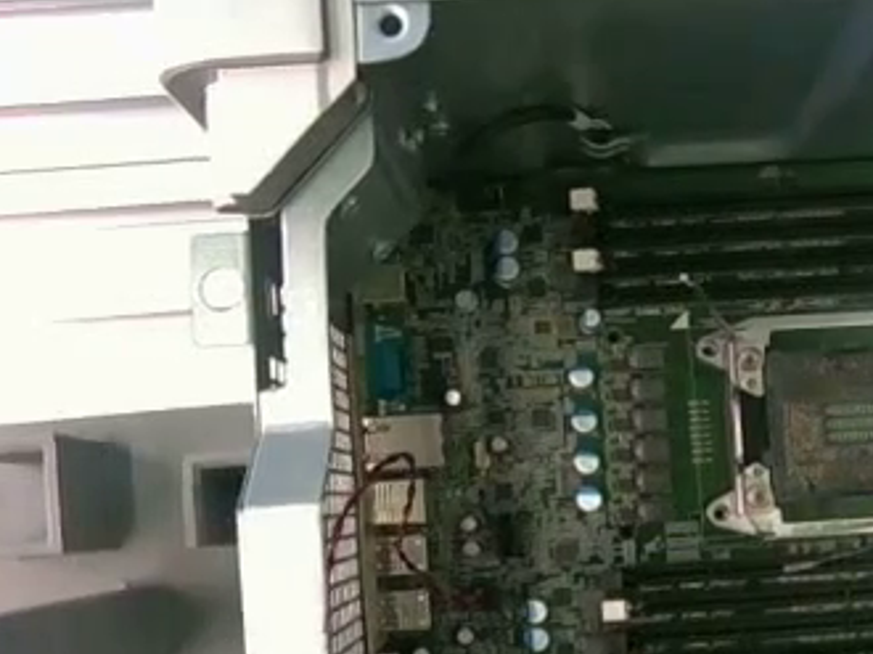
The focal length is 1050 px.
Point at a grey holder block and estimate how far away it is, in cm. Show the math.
Location: (85, 480)
Edges: (42, 438), (54, 554)
Span in pixels = √((54 − 42)² + (554 − 438)²) = 117 px
Physical span ≈ 3.7 cm
Depth = focal length × physical span ÷ span in pixels = 1050 × 3.7 ÷ 117 = 33.2 cm
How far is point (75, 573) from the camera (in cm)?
36.3
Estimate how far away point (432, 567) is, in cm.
34.9
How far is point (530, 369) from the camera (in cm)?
35.7
